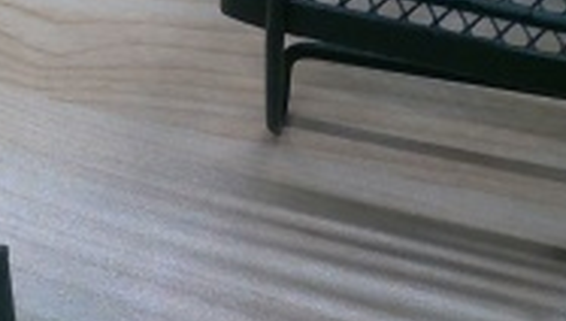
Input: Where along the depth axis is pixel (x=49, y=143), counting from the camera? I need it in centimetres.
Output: 11.8
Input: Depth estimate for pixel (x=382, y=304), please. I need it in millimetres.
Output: 103
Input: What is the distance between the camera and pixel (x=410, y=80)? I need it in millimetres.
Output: 129
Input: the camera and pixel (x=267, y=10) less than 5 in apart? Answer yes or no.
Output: Yes
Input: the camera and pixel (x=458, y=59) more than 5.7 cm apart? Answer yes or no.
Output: Yes
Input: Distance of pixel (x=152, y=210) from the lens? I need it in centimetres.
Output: 11.1
